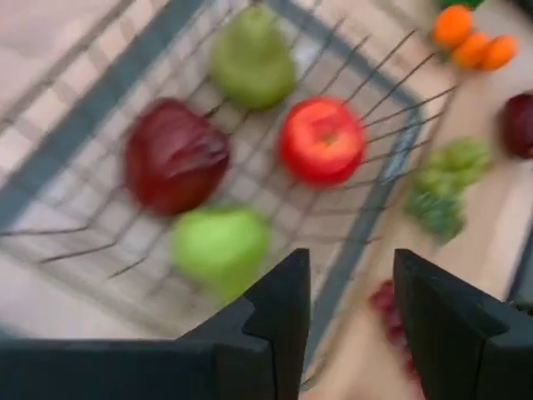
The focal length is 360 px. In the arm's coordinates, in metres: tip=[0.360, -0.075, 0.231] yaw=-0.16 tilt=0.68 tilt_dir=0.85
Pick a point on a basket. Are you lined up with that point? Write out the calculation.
Basket: at (61, 239)
Where the gripper would land, going straight down: (236, 276)
Gap right in the image ~ -0.129 m
Gap up in the image ~ 0.028 m
Image right, in the arm's axes = (cos(yaw), sin(yaw)) = (cos(-0.16), sin(-0.16)) = (0.987, -0.159)
Image up, in the arm's axes = (-sin(yaw), cos(yaw)) = (0.159, 0.987)
Move = gap right * image right + gap up * image up = -0.129 * (0.987, -0.159) + 0.028 * (0.159, 0.987) = (-0.123, 0.048) m
New position = tip + move = (0.360, -0.075) + (-0.123, 0.048) = (0.237, -0.027) m
Length of the move = sqrt((-0.123)**2 + 0.048**2) = 0.132 m
Lined up (within 0.02 m)? 0.132 >= 0.02, so no
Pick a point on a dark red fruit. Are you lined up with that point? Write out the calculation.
Dark red fruit: at (177, 149)
Where the gripper would land, going straight down: (236, 276)
Gap right in the image ~ -0.051 m
Gap up in the image ~ 0.088 m
Image right, in the arm's axes = (cos(yaw), sin(yaw)) = (cos(-0.16), sin(-0.16)) = (0.987, -0.159)
Image up, in the arm's axes = (-sin(yaw), cos(yaw)) = (0.159, 0.987)
Move = gap right * image right + gap up * image up = -0.051 * (0.987, -0.159) + 0.088 * (0.159, 0.987) = (-0.036, 0.095) m
New position = tip + move = (0.360, -0.075) + (-0.036, 0.095) = (0.324, 0.020) m
Length of the move = sqrt((-0.036)**2 + 0.095**2) = 0.102 m
Lined up (within 0.02 m)? 0.102 >= 0.02, so no
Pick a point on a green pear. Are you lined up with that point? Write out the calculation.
Green pear: at (253, 67)
Where the gripper would land, going straight down: (236, 276)
Gap right in the image ~ 0.002 m
Gap up in the image ~ 0.168 m
Image right, in the arm's axes = (cos(yaw), sin(yaw)) = (cos(-0.16), sin(-0.16)) = (0.987, -0.159)
Image up, in the arm's axes = (-sin(yaw), cos(yaw)) = (0.159, 0.987)
Move = gap right * image right + gap up * image up = 0.002 * (0.987, -0.159) + 0.168 * (0.159, 0.987) = (0.029, 0.165) m
New position = tip + move = (0.360, -0.075) + (0.029, 0.165) = (0.389, 0.090) m
Length of the move = sqrt(0.029**2 + 0.165**2) = 0.168 m
Lined up (within 0.02 m)? 0.168 >= 0.02, so no
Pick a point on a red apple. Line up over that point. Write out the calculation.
Red apple: at (532, 129)
Where the gripper would land, going straight down: (236, 276)
Gap right in the image ~ 0.333 m
Gap up in the image ~ 0.170 m
Image right, in the arm's axes = (cos(yaw), sin(yaw)) = (cos(-0.16), sin(-0.16)) = (0.987, -0.159)
Image up, in the arm's axes = (-sin(yaw), cos(yaw)) = (0.159, 0.987)
Move = gap right * image right + gap up * image up = 0.333 * (0.987, -0.159) + 0.170 * (0.159, 0.987) = (0.356, 0.115) m
New position = tip + move = (0.360, -0.075) + (0.356, 0.115) = (0.716, 0.040) m
Length of the move = sqrt(0.356**2 + 0.115**2) = 0.374 m
Lined up already (within 0.02 m)? 0.374 >= 0.02, so no
